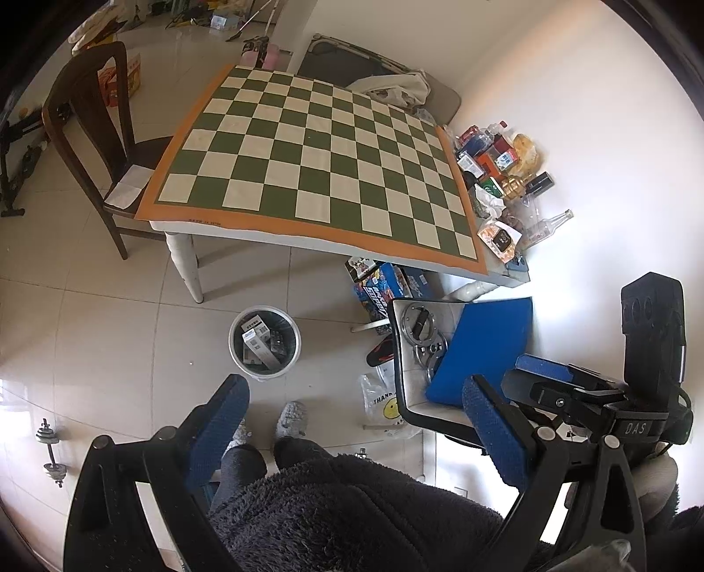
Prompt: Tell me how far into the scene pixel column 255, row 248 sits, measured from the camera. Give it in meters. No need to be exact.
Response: about 1.21 meters

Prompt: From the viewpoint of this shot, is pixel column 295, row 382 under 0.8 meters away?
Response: no

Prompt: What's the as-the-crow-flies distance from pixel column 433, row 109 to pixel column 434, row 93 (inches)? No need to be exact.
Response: about 4 inches

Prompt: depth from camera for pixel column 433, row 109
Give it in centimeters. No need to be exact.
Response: about 123 centimeters

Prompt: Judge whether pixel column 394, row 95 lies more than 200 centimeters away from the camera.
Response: no

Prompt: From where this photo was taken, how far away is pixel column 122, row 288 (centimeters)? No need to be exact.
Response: about 87 centimeters

